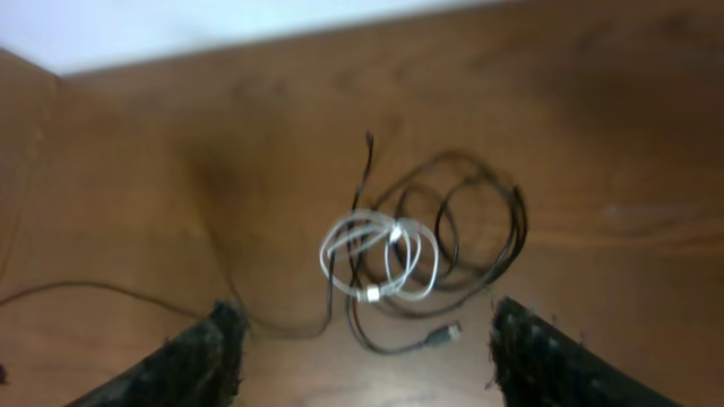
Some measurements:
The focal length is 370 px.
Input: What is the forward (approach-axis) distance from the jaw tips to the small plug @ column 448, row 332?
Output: 10.4 inches
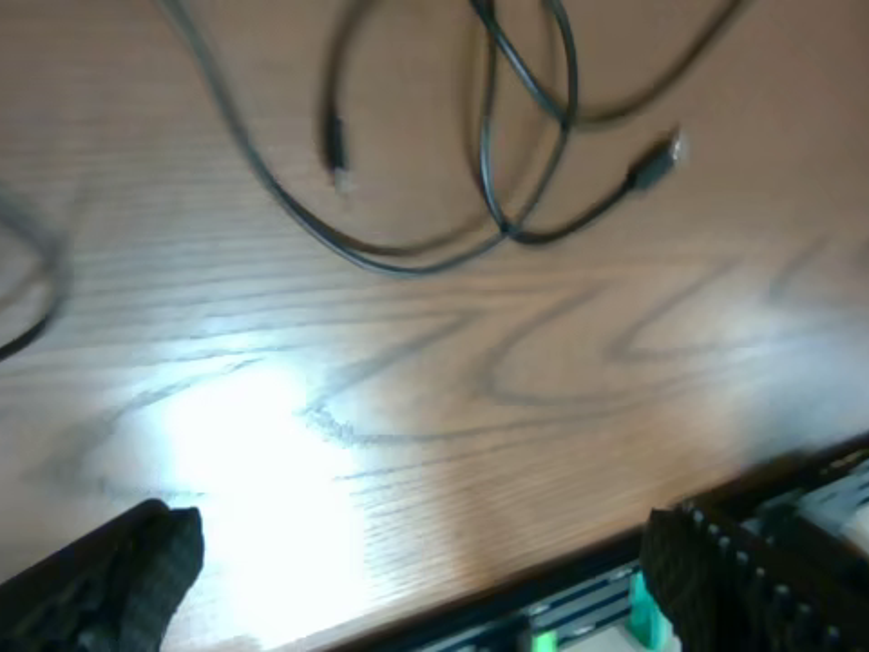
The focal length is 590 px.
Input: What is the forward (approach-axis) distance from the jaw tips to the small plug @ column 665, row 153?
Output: 10.4 inches
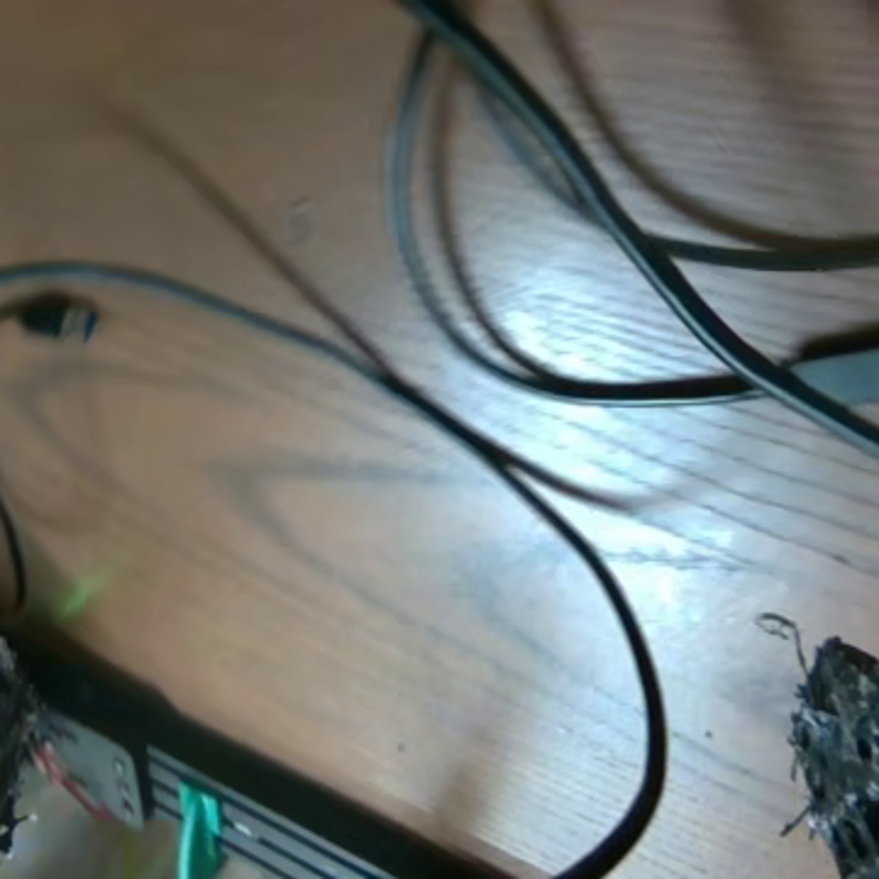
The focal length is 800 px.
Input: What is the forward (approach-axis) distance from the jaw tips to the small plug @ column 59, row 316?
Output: 8.7 inches
